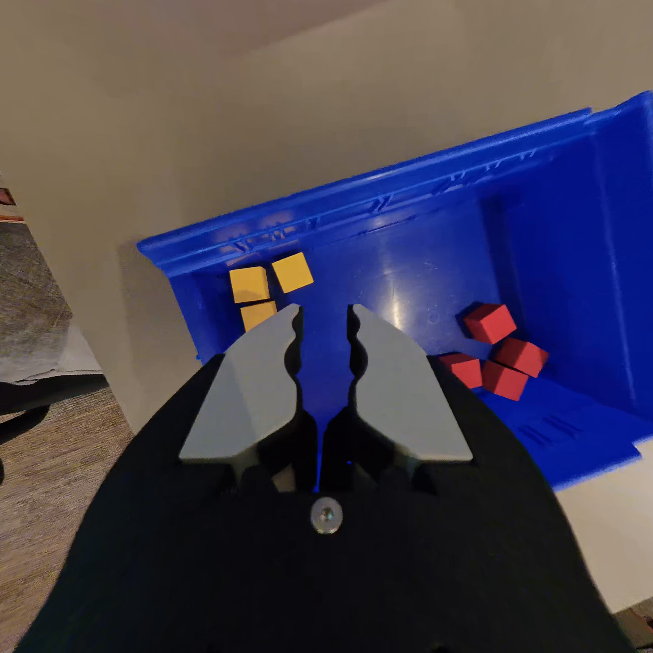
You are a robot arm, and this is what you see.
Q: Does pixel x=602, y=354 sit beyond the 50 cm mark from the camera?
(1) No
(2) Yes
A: (1) No
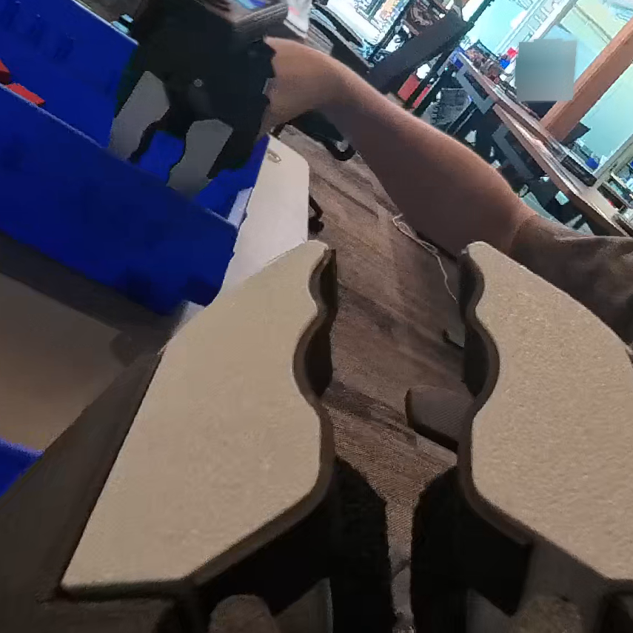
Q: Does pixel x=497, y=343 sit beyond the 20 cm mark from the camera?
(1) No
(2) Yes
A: (1) No
